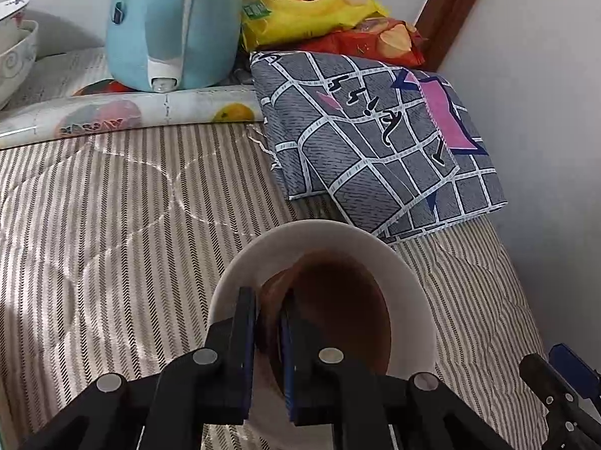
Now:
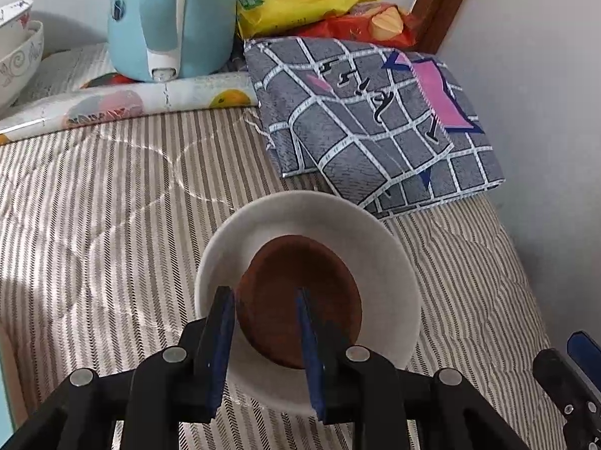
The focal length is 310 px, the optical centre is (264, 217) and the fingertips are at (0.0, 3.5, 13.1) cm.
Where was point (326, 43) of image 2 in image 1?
[335, 60]
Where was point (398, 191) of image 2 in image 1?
[405, 216]
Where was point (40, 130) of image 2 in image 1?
[31, 138]
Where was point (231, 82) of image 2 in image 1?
[235, 96]
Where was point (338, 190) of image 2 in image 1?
[350, 216]
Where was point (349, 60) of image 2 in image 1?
[358, 78]
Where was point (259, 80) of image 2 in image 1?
[267, 95]
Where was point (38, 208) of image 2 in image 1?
[27, 225]
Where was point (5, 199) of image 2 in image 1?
out of view
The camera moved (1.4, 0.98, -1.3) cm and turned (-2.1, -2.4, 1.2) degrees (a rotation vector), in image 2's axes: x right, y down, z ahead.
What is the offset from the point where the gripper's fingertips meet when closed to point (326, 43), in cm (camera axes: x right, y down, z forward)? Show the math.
Match in image 1: (335, 60)
Lens distortion: large, but it mostly cancels out here
Corrected for the turn = (335, 60) rotated by (2.1, 2.4, -1.2) degrees = (347, 42)
Parallax in x = 347 - 326 = 21 px
Pixels from centre = 347 - 264 = 83 px
Depth = (focal length * move right - pixels from centre * move ahead) / parallax = (310 * 1.4 - 83 * (-1.3)) / 21 = (434 - (-107.9)) / 21 = 541.9 / 21 = 25.8 cm
Right of the camera: about 5.9 cm
Down from the camera: about -16.6 cm
Offset = (right, down, depth) - fingertips = (5.9, -16.6, 25.8) - (0.0, 3.5, 13.1) = (5.9, -20.1, 12.7) cm
Would closing now pinch that exact spot? no
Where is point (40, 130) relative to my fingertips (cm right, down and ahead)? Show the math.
Match in image 1: (31, 138)
Lens distortion: too large to triangulate
Depth: about 22.8 cm
Right of the camera: about -21.2 cm
Down from the camera: about -8.3 cm
Offset = (right, down, depth) - fingertips = (-21.2, -8.3, 22.8) - (0.0, 3.5, 13.1) = (-21.2, -11.8, 9.7) cm
Would closing now pinch that exact spot? no
